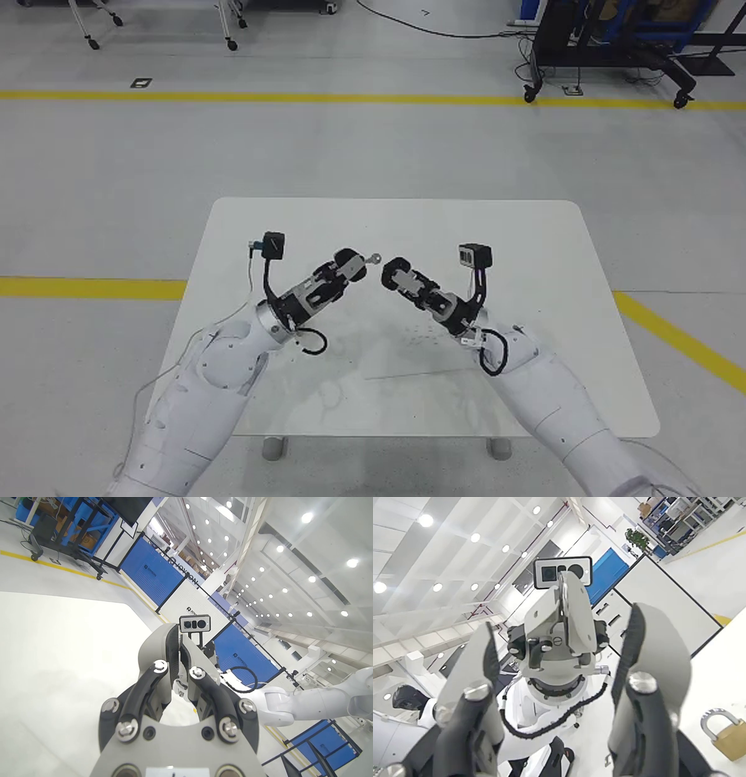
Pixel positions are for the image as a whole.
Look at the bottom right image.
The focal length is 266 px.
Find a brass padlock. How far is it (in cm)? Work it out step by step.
Position in the image: (730, 735)
Endpoints: (714, 746), (741, 719)
Apparent size = √((741 − 714)² + (746 − 719)²) = 38 px
True size ≈ 4.2 cm
Distance = focal length × true size / apparent size = 266 × 4.2 / 38 = 29.4 cm
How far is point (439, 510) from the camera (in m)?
3.842
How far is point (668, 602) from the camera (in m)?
1.952
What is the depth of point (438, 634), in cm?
604.6
